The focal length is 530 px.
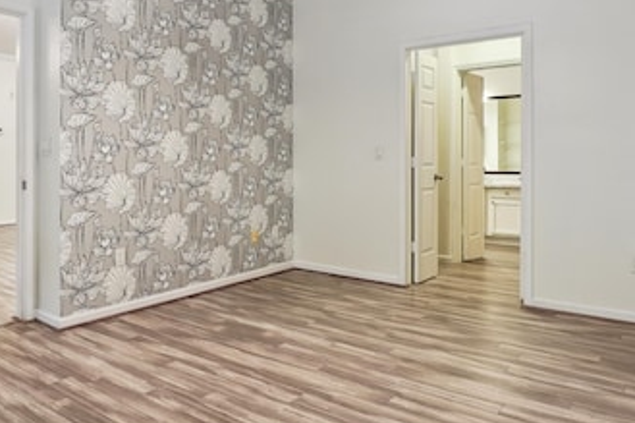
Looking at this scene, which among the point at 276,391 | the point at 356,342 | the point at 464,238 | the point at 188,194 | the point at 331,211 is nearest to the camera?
the point at 276,391

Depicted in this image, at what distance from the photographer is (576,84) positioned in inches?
160

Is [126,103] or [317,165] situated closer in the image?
[126,103]

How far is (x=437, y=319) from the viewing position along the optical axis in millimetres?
3917

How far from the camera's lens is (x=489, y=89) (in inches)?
300

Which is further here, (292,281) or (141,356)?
(292,281)

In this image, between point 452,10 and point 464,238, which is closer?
point 452,10

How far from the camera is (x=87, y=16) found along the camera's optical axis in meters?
3.29

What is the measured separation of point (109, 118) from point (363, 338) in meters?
2.23

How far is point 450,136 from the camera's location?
6162 mm

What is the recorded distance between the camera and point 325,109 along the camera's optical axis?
5175mm

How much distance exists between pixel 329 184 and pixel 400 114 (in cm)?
96

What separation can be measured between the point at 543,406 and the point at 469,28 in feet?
9.59

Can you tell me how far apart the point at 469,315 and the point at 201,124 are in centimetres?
250

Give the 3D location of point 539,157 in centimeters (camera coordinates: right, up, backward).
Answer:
(160, 42, -422)

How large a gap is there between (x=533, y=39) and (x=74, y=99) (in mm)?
3334

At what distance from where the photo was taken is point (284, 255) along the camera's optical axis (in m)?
5.36

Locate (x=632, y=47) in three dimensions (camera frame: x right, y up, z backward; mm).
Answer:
(2060, 1112, -3868)

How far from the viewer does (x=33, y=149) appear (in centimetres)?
330

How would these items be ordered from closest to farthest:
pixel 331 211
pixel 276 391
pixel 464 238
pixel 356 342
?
pixel 276 391
pixel 356 342
pixel 331 211
pixel 464 238

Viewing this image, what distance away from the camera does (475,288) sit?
194 inches

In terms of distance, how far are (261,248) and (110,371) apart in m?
2.47

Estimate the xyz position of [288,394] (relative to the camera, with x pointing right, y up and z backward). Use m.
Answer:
(-0.15, -0.85, -2.55)
